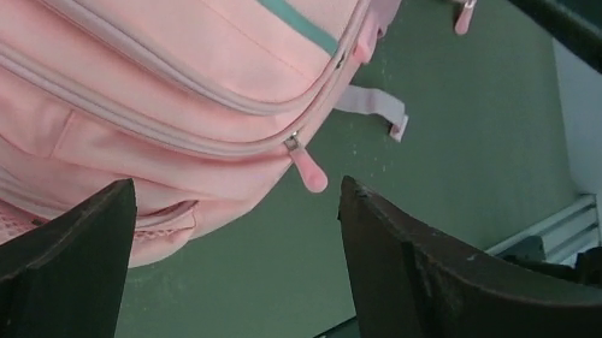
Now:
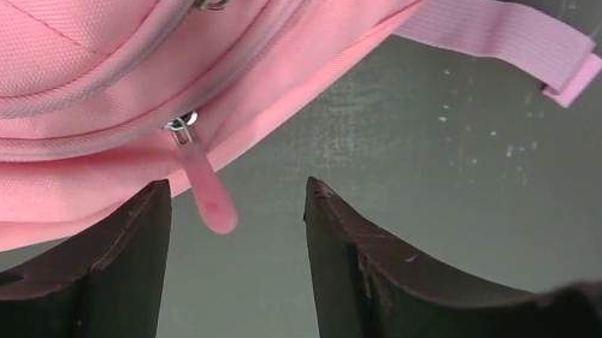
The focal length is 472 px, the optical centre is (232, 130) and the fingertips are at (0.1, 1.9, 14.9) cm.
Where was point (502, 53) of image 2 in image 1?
[378, 110]
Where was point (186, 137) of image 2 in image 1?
[296, 144]
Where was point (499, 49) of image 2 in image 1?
[375, 109]
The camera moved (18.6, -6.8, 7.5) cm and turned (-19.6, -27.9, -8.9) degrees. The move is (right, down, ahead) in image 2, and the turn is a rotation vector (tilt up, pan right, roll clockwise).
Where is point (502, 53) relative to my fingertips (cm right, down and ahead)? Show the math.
Same point in image 1: (378, 110)
Lens distortion: small
With the camera's turn undone = (378, 110) rotated by (19.6, 27.9, 8.9) degrees = (756, -46)
Parallax in x = 756 - 502 = 254 px
Pixels from centre = 756 - 232 = 524 px
Depth = (focal length · move right - pixels from centre · move ahead) / parallax = (472 · 18.6 - 524 · 7.5) / 254 = (8779.2 - 3930) / 254 = 4849.2 / 254 = 19.1 cm
Right of the camera ≈ 11.1 cm
Down from the camera ≈ -3.2 cm
From the fingertips = (right, down, depth) - fingertips = (11.1, -3.2, 19.1) - (0.1, 1.9, 14.9) = (11.0, -5.1, 4.2) cm
Between the fingers? no
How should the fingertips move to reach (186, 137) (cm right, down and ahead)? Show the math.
Same point in image 1: (296, 144)
Lens distortion: small
With the camera's turn undone = (296, 144) rotated by (19.6, 27.9, 8.9) degrees = (594, -7)
Parallax in x = 594 - 186 = 408 px
Pixels from centre = 594 - 232 = 362 px
Depth = (focal length · move right - pixels from centre · move ahead) / parallax = (472 · 18.6 - 362 · 7.5) / 408 = (8779.2 - 2715) / 408 = 6064.2 / 408 = 14.9 cm
Right of the camera = (x - centre x) · depth / focal length = (186 - 232) · 14.9 / 472 = -1.5 cm
Down from the camera = (y - centre y) · depth / focal length = (137 - 130) · 14.9 / 472 = 0.2 cm
From the fingertips = (right, down, depth) - fingertips = (-1.5, 0.2, 14.9) - (0.1, 1.9, 14.9) = (-1.6, -1.7, 0.0) cm
Between the fingers? maybe
